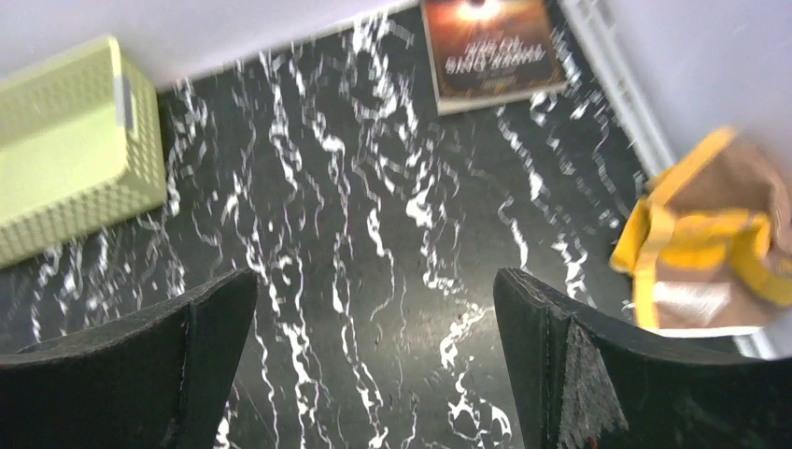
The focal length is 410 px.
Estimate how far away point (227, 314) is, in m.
0.122
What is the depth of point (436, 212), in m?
0.438
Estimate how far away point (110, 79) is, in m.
0.539
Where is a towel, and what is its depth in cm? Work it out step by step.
Position in the image: (702, 252)
Opposite edges: (700, 142), (700, 335)
Apparent span = 335 − 142 = 193 px
Physical span ≈ 16.8 cm
Distance = focal length × physical span ÷ apparent span = 410 × 16.8 ÷ 193 = 35.7 cm
